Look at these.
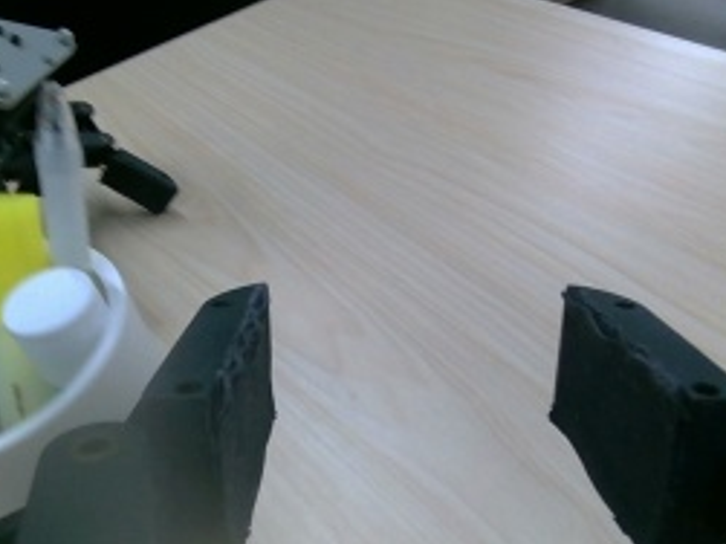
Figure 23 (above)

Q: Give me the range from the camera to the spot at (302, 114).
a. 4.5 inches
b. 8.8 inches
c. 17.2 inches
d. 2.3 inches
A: c
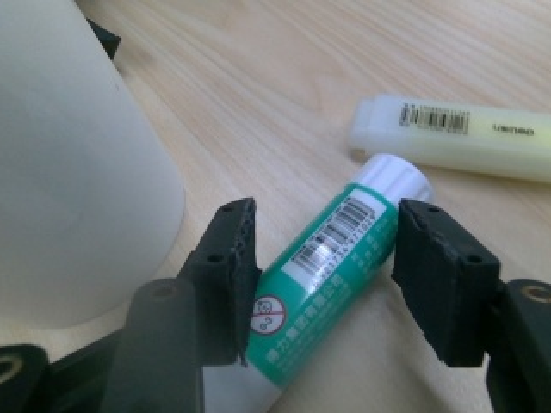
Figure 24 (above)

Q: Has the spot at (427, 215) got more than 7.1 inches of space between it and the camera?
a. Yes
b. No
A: b
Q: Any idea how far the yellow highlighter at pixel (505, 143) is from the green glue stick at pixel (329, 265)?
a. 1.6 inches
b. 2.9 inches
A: b
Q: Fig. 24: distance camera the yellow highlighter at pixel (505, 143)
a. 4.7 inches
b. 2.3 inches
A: a
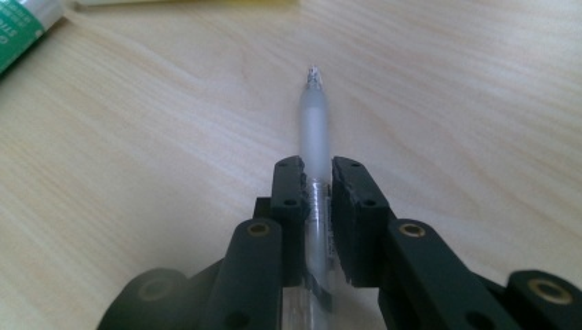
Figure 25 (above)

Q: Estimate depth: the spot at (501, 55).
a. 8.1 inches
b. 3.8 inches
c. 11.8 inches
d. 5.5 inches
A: d
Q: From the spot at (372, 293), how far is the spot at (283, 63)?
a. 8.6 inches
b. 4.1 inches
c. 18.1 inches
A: b
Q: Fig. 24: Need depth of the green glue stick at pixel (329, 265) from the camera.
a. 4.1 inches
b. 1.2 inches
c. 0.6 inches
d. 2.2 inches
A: a
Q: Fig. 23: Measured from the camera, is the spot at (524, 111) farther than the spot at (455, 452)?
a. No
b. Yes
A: b
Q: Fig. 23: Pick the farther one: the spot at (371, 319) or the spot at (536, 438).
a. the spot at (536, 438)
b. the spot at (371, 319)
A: b
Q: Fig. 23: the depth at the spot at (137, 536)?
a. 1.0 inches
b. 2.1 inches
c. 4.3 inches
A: b
